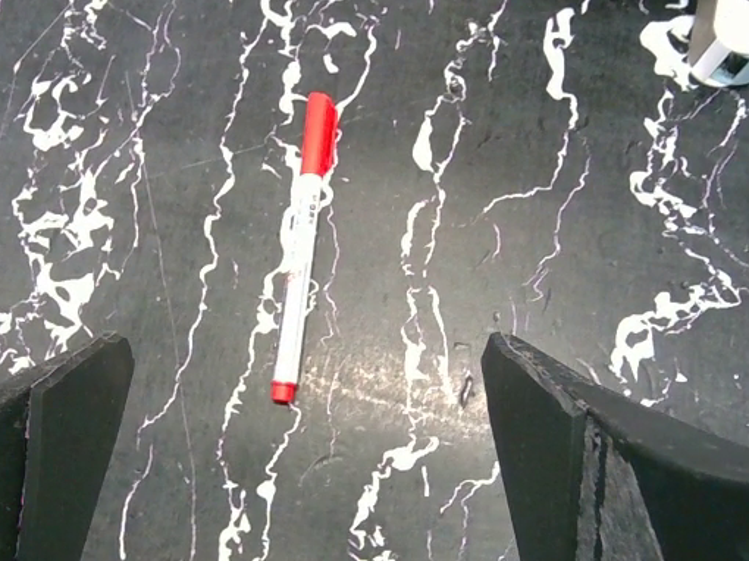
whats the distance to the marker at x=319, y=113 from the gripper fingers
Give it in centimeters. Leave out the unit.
17.1
